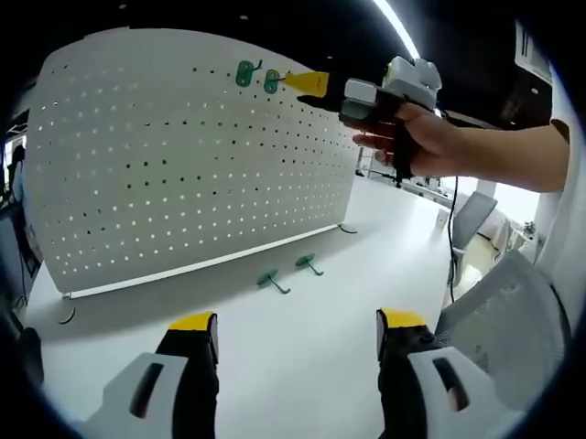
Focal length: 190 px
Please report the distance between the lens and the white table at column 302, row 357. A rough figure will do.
0.19 m

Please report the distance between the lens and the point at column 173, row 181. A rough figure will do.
0.22 m

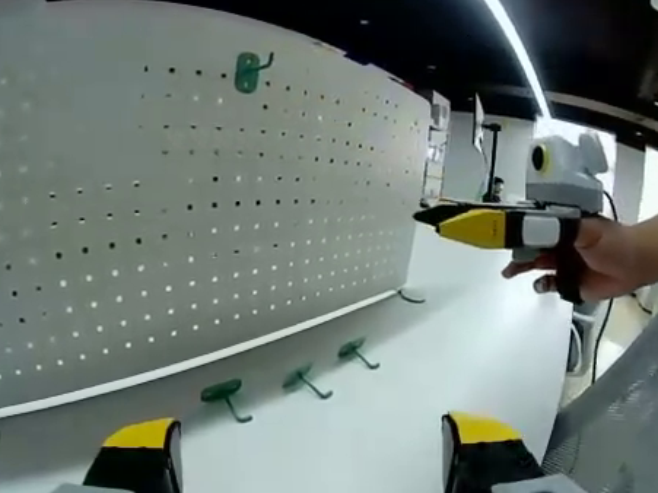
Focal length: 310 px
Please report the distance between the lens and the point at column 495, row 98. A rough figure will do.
4.36 m

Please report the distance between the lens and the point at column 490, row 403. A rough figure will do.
0.29 m

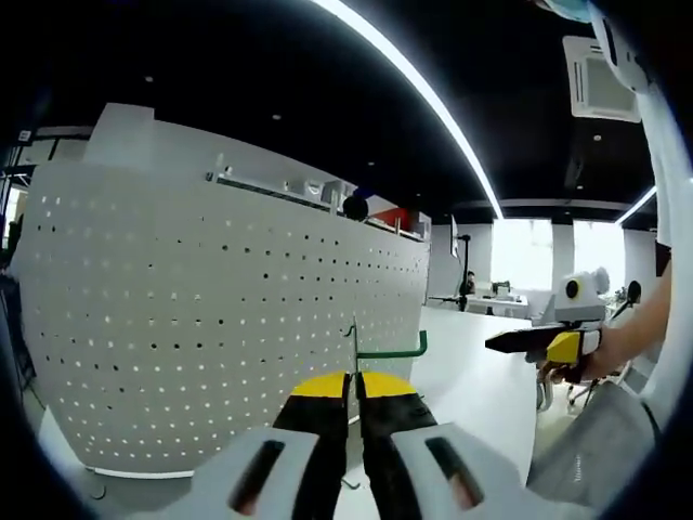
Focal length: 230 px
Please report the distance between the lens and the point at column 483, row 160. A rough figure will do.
2.90 m

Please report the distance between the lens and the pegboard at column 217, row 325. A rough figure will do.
0.21 m

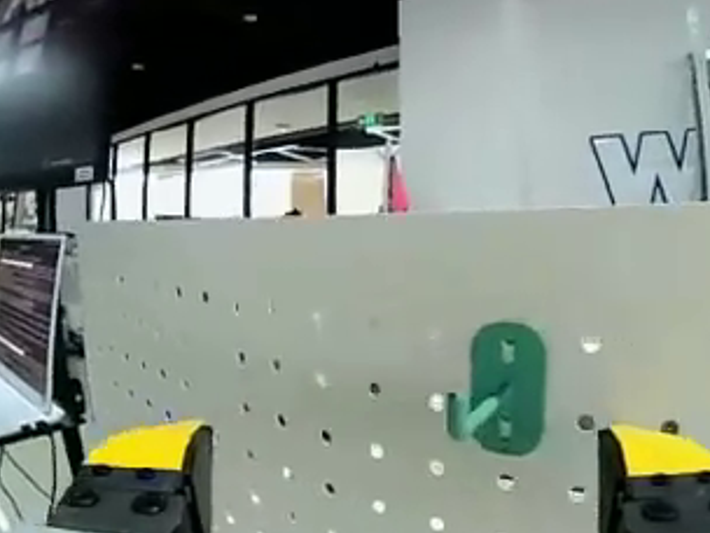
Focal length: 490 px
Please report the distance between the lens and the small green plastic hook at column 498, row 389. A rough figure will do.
0.15 m

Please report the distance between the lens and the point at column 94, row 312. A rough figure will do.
0.34 m

